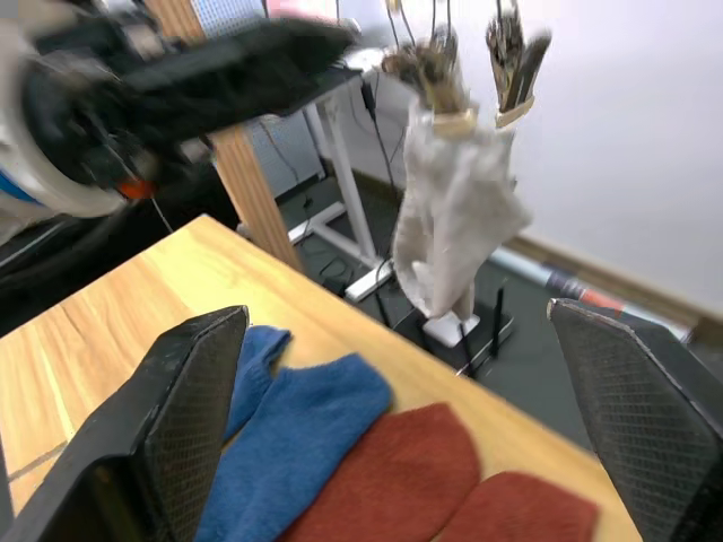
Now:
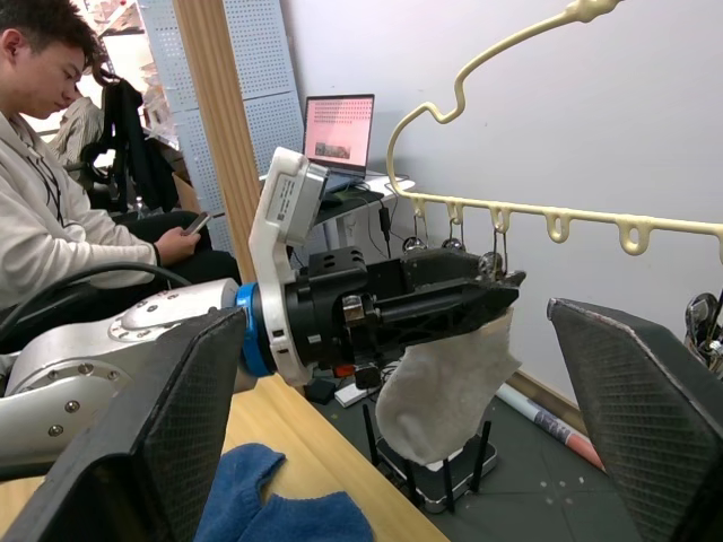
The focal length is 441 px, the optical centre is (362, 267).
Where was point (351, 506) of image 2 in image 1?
[365, 365]
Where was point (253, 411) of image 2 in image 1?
[253, 298]
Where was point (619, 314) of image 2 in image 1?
on the gripper
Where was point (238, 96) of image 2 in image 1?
out of view
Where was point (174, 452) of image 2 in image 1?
on the gripper
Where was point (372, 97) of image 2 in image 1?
out of view
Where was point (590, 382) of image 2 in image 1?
on the gripper
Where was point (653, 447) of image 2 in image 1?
on the gripper
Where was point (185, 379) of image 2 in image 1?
on the gripper
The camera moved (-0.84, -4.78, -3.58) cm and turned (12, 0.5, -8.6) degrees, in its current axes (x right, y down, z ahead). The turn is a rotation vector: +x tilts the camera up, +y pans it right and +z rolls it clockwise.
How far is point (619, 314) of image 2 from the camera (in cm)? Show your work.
Match in image 1: it moves with the camera, so can't triangulate
Depth ≈ 8.5 cm
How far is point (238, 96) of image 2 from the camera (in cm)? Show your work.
Match in image 1: out of view, so can't triangulate
Depth ≈ 47.1 cm
